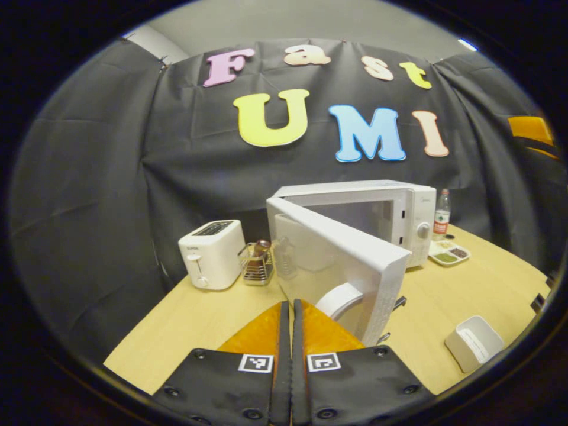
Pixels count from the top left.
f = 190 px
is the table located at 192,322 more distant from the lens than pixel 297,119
no
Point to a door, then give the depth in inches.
338,270, 6 in
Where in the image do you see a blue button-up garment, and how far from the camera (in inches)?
not found
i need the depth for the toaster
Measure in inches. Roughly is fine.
18
